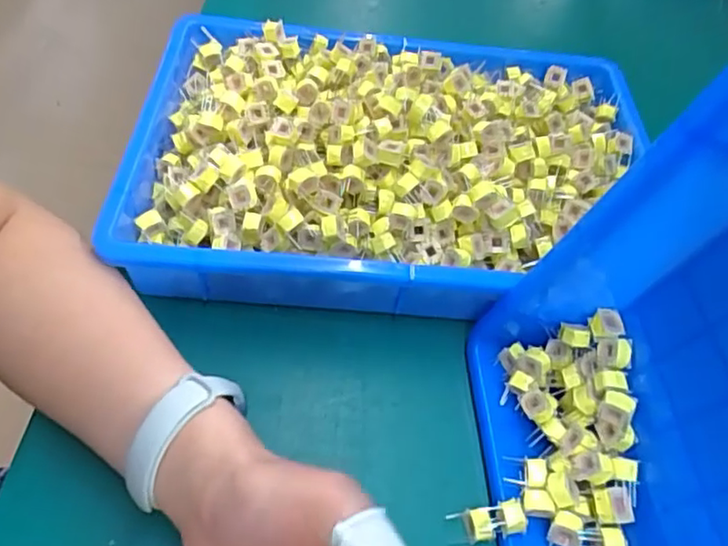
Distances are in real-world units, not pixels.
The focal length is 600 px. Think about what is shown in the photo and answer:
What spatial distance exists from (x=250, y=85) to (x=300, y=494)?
0.958 ft

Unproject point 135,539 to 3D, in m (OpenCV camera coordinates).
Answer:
(-0.116, 0.134, 0.311)

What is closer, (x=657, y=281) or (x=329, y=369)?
(x=657, y=281)

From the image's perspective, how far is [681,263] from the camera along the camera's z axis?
30.5cm

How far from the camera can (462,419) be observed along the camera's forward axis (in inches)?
14.58

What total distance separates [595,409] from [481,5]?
0.81 m

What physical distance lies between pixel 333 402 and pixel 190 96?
257mm

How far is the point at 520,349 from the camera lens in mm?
365

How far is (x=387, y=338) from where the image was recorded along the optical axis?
1.301 feet

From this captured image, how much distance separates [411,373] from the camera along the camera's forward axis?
38.4cm

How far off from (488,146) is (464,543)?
23.9 centimetres

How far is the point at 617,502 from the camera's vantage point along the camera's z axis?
312mm

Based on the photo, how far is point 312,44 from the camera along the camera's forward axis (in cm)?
46.0

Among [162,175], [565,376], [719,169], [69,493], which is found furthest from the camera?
[162,175]

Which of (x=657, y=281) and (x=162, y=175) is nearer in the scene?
(x=657, y=281)

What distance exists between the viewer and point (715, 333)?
0.29 meters

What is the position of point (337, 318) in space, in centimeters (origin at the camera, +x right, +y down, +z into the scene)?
(-1.8, 3.0, 40.2)

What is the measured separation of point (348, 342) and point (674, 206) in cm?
20.5

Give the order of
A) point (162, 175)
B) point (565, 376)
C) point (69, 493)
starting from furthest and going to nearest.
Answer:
point (162, 175) > point (565, 376) > point (69, 493)

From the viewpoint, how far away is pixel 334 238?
36.4cm

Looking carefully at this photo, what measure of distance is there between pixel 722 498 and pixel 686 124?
6.50 inches

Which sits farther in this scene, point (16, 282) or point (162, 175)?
point (162, 175)

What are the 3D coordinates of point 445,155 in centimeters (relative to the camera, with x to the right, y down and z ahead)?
(5.3, -7.7, 39.0)
